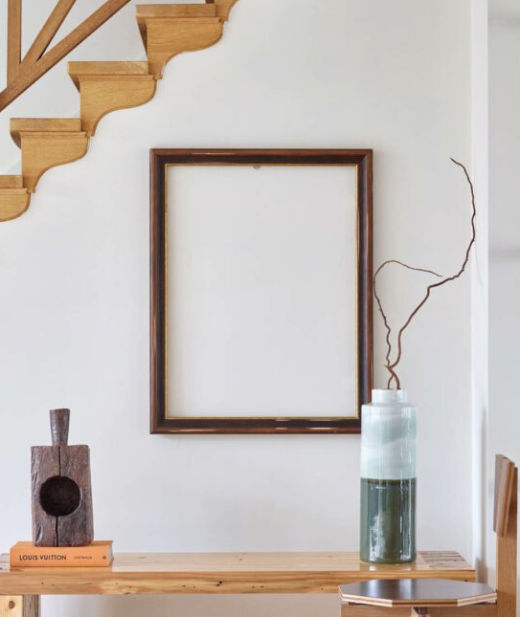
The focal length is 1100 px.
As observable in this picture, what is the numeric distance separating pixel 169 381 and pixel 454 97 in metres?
1.40

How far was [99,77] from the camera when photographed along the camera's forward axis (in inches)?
150

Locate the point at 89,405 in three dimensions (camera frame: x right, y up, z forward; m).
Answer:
(-0.59, -0.33, 3.81)

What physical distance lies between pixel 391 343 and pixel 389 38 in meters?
1.07

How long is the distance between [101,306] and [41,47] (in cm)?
95

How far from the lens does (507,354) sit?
359 centimetres

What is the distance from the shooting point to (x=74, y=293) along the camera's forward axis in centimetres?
382

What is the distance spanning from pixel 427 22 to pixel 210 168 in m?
0.92

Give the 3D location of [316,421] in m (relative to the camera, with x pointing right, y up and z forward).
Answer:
(0.19, -0.39, 3.79)

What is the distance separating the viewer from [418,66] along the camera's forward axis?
12.7 ft

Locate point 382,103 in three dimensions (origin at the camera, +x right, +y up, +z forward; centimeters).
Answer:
(43, 71, 386)

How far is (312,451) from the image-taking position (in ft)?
12.5

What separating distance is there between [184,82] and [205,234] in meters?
0.53

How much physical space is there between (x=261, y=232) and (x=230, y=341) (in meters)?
0.39

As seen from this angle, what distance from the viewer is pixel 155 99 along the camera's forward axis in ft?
12.6

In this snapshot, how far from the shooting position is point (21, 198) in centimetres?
380

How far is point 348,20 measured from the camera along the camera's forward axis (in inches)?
152

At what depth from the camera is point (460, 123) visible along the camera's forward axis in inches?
152
